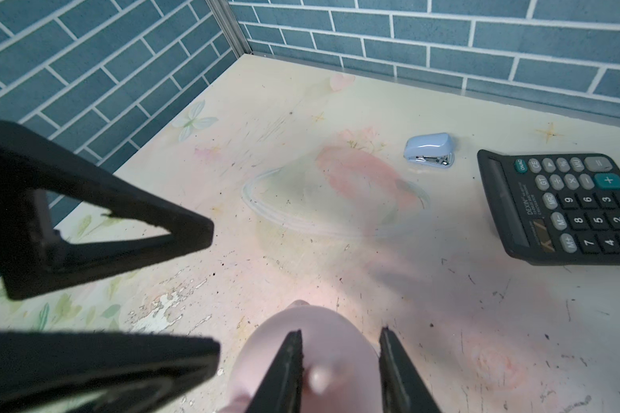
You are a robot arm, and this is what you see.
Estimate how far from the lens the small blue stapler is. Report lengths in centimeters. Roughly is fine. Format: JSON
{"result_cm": 34}

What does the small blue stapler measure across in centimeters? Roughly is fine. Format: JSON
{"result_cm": 6}

